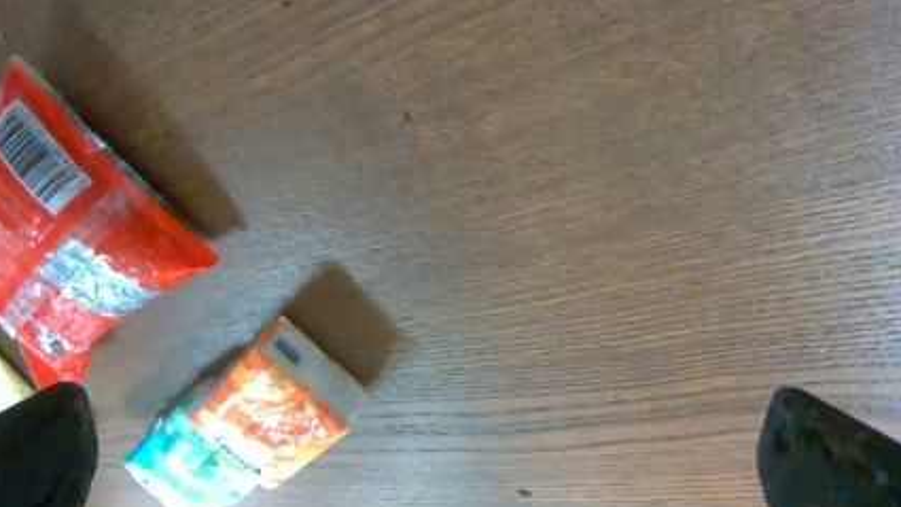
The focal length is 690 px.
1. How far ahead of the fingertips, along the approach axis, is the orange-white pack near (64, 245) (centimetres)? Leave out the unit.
17.1
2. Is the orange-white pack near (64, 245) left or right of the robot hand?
left
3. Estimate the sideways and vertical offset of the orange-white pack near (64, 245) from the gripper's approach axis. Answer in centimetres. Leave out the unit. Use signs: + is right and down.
[-15.0, 7.5]
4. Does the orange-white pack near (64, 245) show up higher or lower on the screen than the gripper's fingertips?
higher
